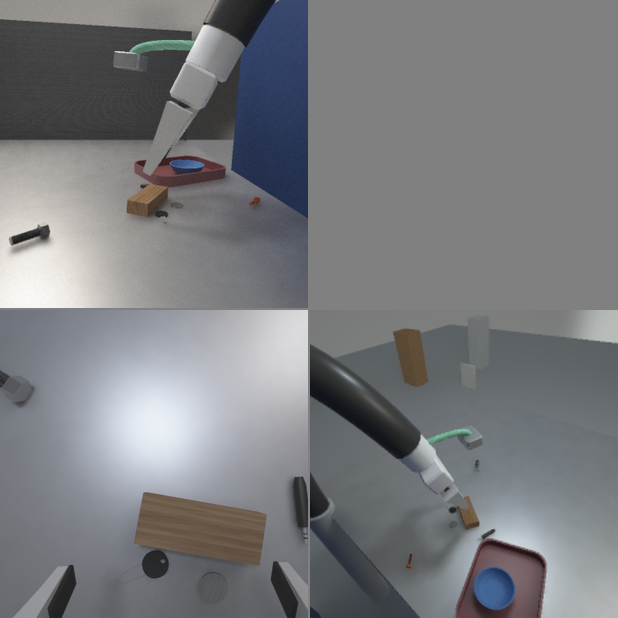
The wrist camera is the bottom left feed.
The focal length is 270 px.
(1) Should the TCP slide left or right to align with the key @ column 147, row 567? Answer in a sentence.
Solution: With respect to the fingers, the key @ column 147, row 567 is located on the left.
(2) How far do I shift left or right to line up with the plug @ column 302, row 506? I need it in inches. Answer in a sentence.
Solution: The arm's lateral step to align the jaws with the plug @ column 302, row 506 is 4.1 inches right.
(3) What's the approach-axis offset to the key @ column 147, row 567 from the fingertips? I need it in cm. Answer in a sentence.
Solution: The forward offset of the key @ column 147, row 567 from the gripper's fingertips along the gripper's axis is 6.3 centimeters.
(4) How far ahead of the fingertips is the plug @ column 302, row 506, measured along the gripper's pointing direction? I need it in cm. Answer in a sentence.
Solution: Along where the gripper points, the separation between its tips and the plug @ column 302, row 506 is 7.6 centimeters.
